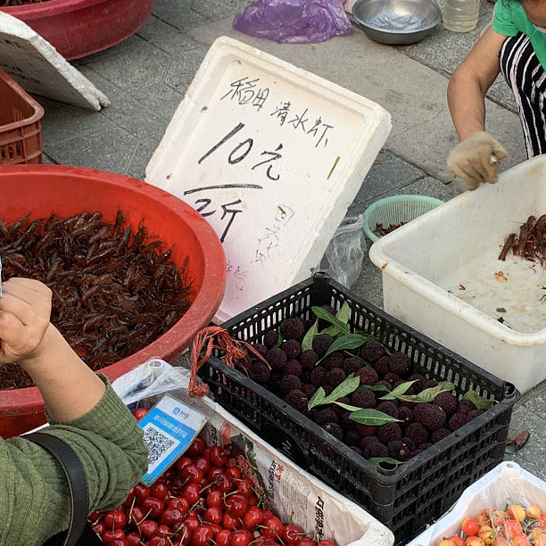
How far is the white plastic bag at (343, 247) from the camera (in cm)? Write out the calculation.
Opposite edges: (362, 215), (334, 280)
Physical span ≈ 26.6 cm
Span in pixels = √((362 - 334)² + (280 - 215)²) = 71 px
Focal length ≈ 930 px
Distance = focal length · physical span / span in pixels = 930 · 26.6 / 71 = 348.4 cm
